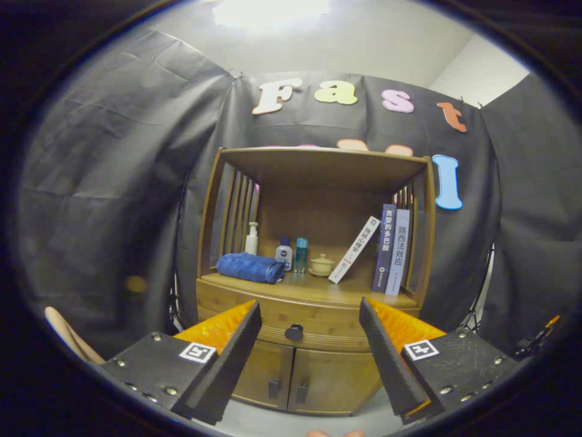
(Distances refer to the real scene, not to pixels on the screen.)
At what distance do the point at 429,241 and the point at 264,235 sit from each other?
1.954ft

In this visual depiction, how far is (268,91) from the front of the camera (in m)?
1.010

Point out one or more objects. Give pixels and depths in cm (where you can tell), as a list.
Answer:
- square black-and-white marker tag (196, 352): 6.0 cm
- small wooden cabinet (308, 377)
- white pump bottle (251, 239): 68.7 cm
- slant (354, 250): 53.2 cm
- clear blue slim bottle (300, 255)
- wooden countertop (308, 290): 45.7 cm

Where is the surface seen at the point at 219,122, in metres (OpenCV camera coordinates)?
(-0.415, -0.609, 0.939)

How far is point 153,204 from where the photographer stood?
0.679 meters

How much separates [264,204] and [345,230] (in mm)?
343

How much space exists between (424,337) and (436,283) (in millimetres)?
808

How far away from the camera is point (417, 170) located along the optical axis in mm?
424

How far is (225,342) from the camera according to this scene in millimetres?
81

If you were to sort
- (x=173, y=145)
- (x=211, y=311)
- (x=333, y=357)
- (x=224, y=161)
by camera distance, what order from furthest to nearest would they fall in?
(x=173, y=145) → (x=224, y=161) → (x=211, y=311) → (x=333, y=357)

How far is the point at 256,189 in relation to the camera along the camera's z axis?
2.570 ft

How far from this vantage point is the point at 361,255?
668 millimetres

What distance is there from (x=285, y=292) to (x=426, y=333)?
0.383 m

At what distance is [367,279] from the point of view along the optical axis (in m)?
0.595

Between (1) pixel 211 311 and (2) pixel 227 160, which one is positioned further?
(2) pixel 227 160

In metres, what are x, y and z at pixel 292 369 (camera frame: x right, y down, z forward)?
(-0.011, 0.422, 0.351)

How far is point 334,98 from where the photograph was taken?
894 millimetres

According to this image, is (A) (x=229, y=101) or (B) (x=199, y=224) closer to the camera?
(B) (x=199, y=224)
